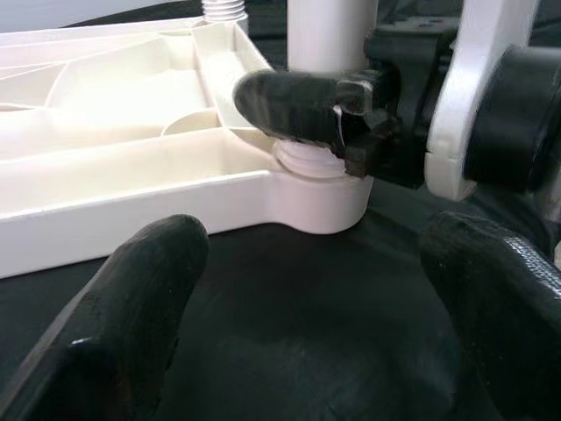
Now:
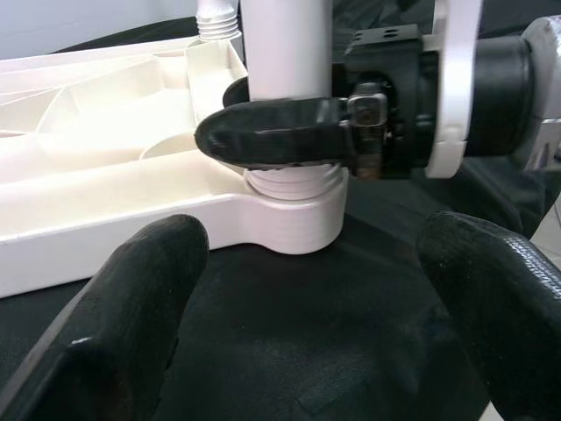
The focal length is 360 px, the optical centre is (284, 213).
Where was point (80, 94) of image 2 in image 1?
[85, 70]
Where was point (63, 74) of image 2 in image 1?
[66, 49]
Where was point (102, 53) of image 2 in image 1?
[106, 30]
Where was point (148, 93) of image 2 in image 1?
[154, 72]
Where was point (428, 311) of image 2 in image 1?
hidden
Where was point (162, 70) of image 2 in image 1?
[169, 49]
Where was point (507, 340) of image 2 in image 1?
on the gripper
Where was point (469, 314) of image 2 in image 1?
on the gripper
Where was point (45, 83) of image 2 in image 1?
[47, 59]
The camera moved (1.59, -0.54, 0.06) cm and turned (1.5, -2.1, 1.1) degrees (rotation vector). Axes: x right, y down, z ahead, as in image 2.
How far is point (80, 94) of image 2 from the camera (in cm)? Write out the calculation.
Match in image 1: (85, 70)
Lens distortion: small
Corrected for the turn = (85, 70) rotated by (-1.5, 2.1, -1.1) degrees = (101, 87)
Shift in x = 101 - 80 = 21 px
Pixels from centre = 101 - 284 = -183 px
Depth = (focal length * move right - pixels from centre * move ahead) / shift = (360 * 1.59 - (-183) * 0.06) / 21 = (572.4 - (-10.98)) / 21 = 583.38 / 21 = 27.8 cm
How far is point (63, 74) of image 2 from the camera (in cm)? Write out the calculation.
Match in image 1: (66, 49)
Lens distortion: small
Corrected for the turn = (66, 49) rotated by (-1.5, 2.1, -1.1) degrees = (83, 67)
Shift in x = 83 - 63 = 20 px
Pixels from centre = 83 - 284 = -201 px
Depth = (focal length * move right - pixels from centre * move ahead) / shift = (360 * 1.59 - (-201) * 0.06) / 20 = (572.4 - (-12.06)) / 20 = 584.46 / 20 = 29.2 cm
